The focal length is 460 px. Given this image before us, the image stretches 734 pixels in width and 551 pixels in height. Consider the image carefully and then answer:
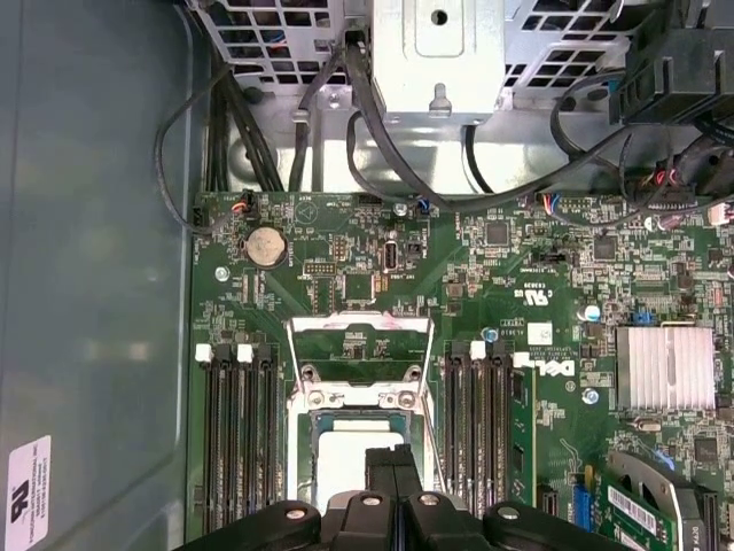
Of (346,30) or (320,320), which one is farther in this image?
(320,320)

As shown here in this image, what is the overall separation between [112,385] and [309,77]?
18.0 centimetres

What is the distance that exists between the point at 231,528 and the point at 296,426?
0.144 meters

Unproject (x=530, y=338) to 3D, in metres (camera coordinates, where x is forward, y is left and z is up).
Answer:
(0.240, -0.088, -0.031)

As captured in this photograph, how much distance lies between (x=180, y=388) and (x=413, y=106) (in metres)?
0.175

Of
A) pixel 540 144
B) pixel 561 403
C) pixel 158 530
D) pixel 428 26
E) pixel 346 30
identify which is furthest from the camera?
pixel 540 144

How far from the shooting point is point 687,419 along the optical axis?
23.8cm

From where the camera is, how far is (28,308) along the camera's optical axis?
128 millimetres

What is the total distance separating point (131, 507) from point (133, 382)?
0.051 metres

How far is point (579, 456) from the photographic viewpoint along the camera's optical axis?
0.776ft

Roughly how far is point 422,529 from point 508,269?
173 millimetres

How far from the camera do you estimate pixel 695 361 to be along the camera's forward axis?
9.12 inches

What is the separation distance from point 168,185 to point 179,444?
0.424ft

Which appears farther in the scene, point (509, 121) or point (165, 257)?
point (509, 121)

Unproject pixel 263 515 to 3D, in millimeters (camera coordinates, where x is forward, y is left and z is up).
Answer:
(98, 22, -51)

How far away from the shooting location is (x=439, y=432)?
0.235 m

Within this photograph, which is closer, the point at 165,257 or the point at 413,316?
the point at 165,257

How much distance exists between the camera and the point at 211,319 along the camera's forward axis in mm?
240

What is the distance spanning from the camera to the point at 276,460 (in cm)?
23.4

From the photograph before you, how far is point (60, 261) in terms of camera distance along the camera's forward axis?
0.465ft

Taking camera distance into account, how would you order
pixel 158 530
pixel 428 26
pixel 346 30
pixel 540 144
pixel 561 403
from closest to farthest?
pixel 428 26 < pixel 346 30 < pixel 158 530 < pixel 561 403 < pixel 540 144

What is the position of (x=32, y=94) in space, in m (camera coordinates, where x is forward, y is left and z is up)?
(0.130, 0.096, 0.054)

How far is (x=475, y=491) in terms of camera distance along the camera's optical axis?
23.3 cm
